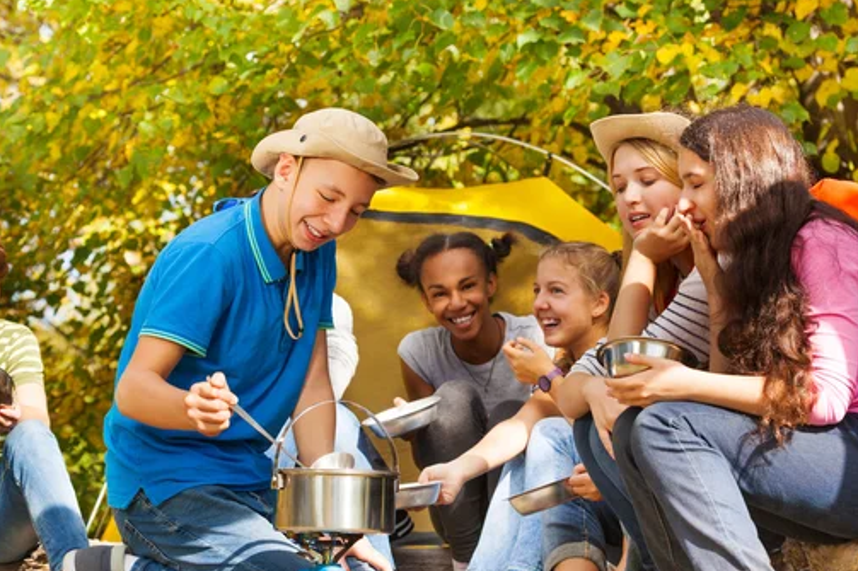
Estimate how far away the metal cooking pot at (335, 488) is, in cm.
285.4
